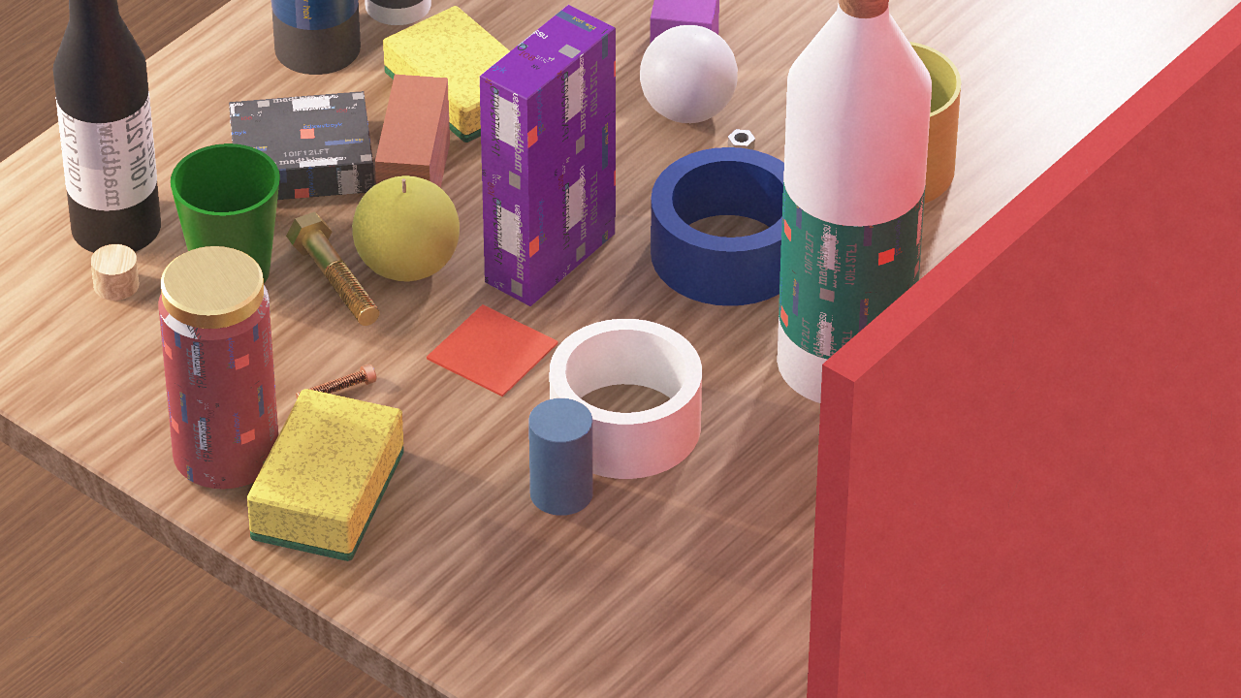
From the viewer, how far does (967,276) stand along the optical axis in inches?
87.72

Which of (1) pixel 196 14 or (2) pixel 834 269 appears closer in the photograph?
(2) pixel 834 269

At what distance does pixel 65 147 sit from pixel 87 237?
7.1cm

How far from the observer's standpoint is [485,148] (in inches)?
110.18

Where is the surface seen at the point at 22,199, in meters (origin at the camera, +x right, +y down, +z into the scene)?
(-0.401, -0.101, 2.941)

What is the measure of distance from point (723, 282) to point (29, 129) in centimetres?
167.4

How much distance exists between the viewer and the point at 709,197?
9.571 ft

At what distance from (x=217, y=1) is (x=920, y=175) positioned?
76.71 inches

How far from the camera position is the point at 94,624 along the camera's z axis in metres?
3.890

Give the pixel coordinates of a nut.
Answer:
(742, 140)

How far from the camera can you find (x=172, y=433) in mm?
2731

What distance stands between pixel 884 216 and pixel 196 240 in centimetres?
46.1

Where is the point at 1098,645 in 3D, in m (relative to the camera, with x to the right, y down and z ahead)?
(0.284, 0.176, 2.605)

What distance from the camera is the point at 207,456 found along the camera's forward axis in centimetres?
271.5

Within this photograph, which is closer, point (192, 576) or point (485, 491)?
point (485, 491)

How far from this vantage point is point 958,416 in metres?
2.291

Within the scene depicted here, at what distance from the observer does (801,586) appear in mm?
2683
